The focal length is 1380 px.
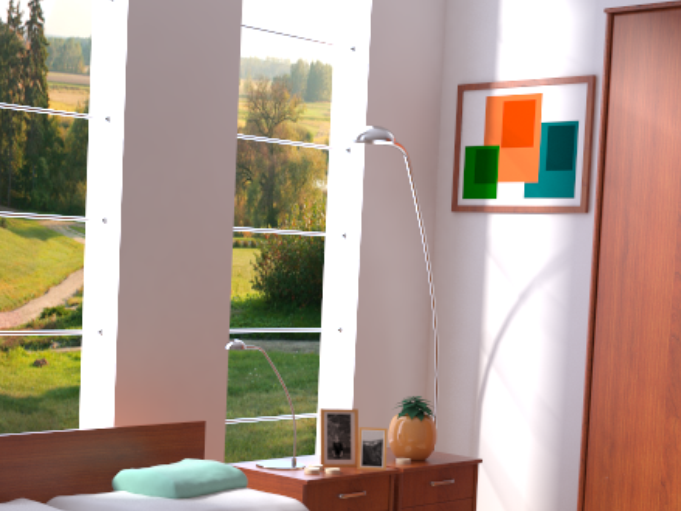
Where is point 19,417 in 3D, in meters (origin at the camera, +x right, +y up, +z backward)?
(-1.56, -0.78, -6.60)

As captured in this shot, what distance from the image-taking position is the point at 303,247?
24.2 feet

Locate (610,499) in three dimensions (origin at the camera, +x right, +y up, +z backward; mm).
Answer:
(913, -825, -4636)

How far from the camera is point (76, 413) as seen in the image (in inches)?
267

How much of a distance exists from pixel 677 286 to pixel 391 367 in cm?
145

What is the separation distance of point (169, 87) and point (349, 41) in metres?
1.05

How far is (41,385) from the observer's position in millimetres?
6666

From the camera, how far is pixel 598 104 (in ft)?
17.3

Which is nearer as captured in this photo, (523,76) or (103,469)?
(103,469)

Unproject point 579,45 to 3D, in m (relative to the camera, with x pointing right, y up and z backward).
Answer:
(0.91, 0.79, -5.34)

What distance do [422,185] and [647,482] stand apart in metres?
1.70

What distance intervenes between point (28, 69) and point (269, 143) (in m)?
1.33

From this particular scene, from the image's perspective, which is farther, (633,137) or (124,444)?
(633,137)

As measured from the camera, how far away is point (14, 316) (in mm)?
6586

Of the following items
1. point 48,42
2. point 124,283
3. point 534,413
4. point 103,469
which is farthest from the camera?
point 48,42

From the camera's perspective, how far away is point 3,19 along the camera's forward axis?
653 centimetres

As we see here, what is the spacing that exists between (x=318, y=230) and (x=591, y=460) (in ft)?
9.83

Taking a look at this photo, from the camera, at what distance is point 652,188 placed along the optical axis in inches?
180

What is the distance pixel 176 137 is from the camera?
15.5 ft

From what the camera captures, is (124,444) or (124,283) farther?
(124,283)

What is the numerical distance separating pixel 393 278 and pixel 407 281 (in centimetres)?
9

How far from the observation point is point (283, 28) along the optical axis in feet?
23.9

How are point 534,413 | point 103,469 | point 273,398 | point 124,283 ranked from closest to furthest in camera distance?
point 103,469, point 124,283, point 534,413, point 273,398
